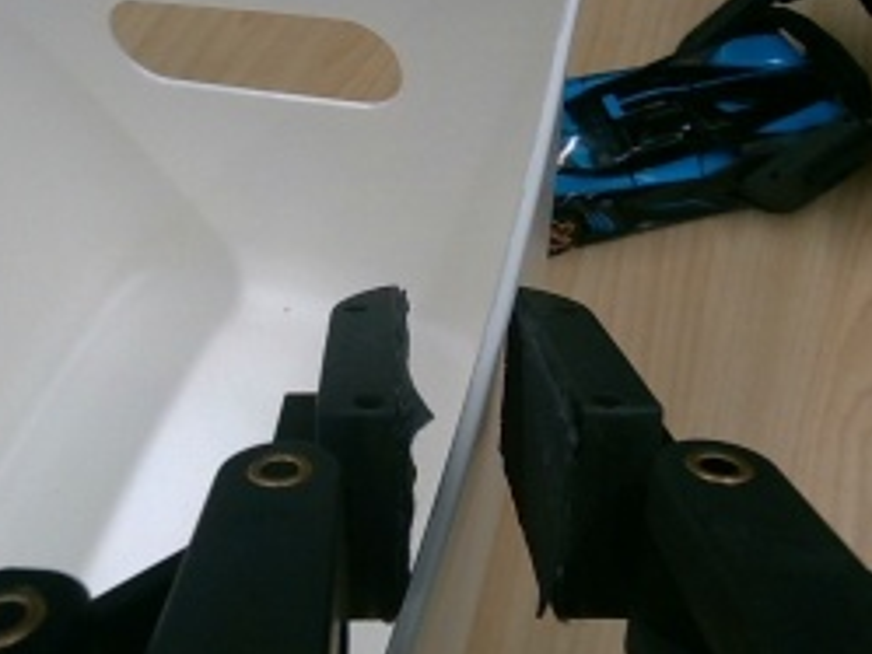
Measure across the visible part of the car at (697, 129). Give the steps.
Actual span ≈ 6.1 cm
Endpoints: (673, 58), (725, 210)
Span in pixels = √((725 - 673)² + (210 - 58)²) = 161 px
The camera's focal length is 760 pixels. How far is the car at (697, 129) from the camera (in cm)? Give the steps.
Distance from the camera = focal length × actual span / span in pixels = 760 × 6.1 / 161 = 28.8 cm
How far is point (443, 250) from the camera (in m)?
0.240
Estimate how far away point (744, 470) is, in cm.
7.7
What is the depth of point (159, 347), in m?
0.266
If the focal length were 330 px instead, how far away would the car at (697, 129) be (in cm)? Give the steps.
Distance from the camera = focal length × actual span / span in pixels = 330 × 6.1 / 161 = 12.5 cm
